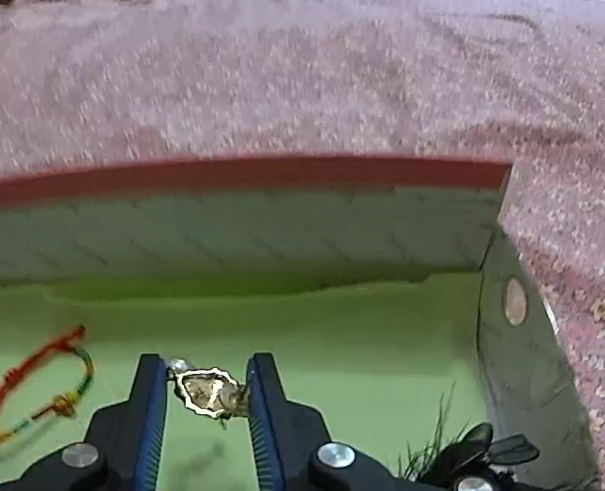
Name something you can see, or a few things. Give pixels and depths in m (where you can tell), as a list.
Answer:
- black feathery ornament (483,451): 0.093 m
- red-orange braided cord bracelet (18,407)
- gold-edged pendant (211,392): 0.112 m

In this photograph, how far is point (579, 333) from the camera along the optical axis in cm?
18.4

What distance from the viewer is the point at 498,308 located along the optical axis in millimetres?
177

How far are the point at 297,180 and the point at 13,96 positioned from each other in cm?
43.6

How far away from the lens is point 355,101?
1.122 feet

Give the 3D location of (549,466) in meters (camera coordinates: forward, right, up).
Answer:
(0.126, 0.085, -0.070)

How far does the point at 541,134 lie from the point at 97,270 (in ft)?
0.933

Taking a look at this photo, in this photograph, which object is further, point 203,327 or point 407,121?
point 407,121

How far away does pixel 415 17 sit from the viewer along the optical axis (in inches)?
17.20

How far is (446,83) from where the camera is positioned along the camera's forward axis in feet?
1.112

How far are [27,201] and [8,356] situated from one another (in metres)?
0.087

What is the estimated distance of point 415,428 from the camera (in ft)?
0.551

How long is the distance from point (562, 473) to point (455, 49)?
0.358m

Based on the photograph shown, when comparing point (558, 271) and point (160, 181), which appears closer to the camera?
point (160, 181)

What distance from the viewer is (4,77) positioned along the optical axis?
47.3 centimetres

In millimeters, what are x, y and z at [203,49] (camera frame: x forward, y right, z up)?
(429, -92, 196)

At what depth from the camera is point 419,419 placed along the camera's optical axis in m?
0.171

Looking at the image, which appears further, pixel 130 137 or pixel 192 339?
pixel 130 137
